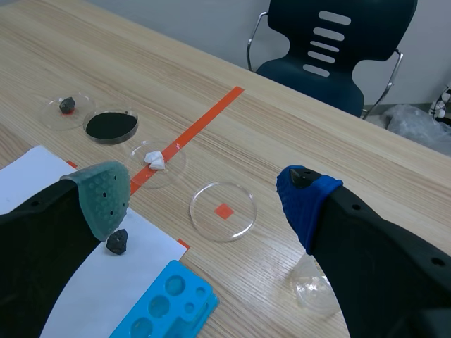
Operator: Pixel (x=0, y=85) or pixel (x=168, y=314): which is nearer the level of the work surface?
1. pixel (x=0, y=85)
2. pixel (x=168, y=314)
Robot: 1
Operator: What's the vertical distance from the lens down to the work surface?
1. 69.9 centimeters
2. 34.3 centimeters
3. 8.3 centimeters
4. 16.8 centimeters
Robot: 2
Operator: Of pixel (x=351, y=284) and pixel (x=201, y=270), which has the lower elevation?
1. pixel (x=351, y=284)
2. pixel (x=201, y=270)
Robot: 2
